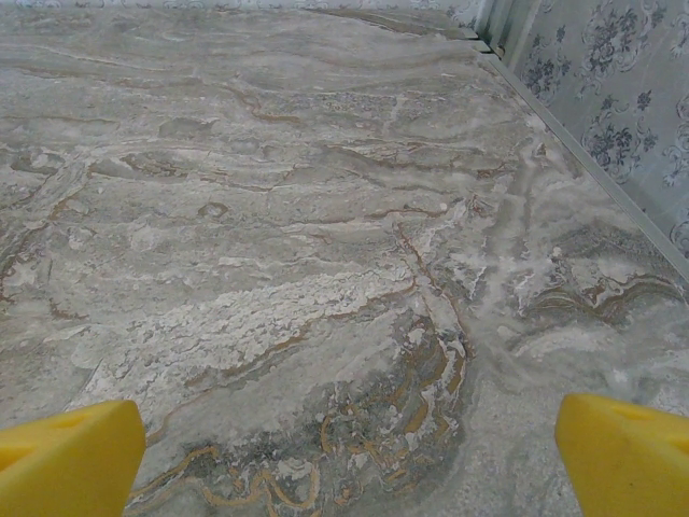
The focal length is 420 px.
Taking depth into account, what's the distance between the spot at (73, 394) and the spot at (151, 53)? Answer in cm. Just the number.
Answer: 26.8
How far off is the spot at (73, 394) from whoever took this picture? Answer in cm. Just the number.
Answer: 15.2
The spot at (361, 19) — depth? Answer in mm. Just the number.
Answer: 392
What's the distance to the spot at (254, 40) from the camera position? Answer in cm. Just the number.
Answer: 34.5
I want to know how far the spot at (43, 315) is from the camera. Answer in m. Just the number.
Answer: 0.171
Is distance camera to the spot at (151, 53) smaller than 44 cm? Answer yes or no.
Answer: Yes
